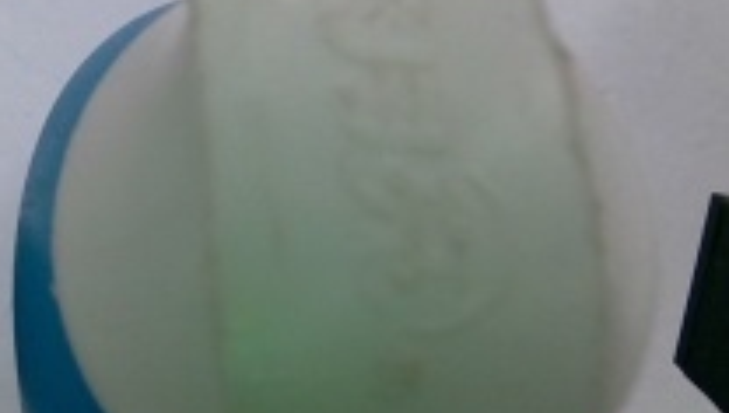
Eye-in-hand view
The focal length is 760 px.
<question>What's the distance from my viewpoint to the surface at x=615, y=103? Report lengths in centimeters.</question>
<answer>Around 26.6 cm.</answer>
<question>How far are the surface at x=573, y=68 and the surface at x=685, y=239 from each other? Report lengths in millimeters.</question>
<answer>About 65 mm apart.</answer>
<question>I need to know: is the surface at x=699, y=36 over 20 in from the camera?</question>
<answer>no</answer>
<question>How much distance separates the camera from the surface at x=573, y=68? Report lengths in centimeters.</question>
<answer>About 26.4 cm.</answer>
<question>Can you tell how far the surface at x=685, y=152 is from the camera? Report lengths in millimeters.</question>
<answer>It's about 265 mm away.</answer>
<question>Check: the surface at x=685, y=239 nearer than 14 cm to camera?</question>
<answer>no</answer>
